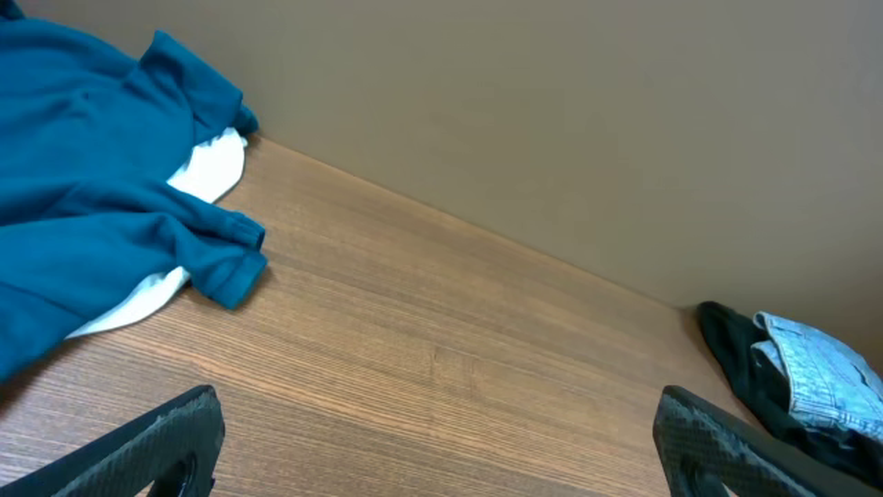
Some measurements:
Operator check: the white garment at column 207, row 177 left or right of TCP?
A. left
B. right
A.
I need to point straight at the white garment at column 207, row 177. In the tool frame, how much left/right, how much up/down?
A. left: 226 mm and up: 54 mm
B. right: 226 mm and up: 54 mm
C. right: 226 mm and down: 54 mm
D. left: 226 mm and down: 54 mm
D.
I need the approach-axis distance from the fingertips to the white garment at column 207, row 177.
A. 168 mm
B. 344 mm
B.
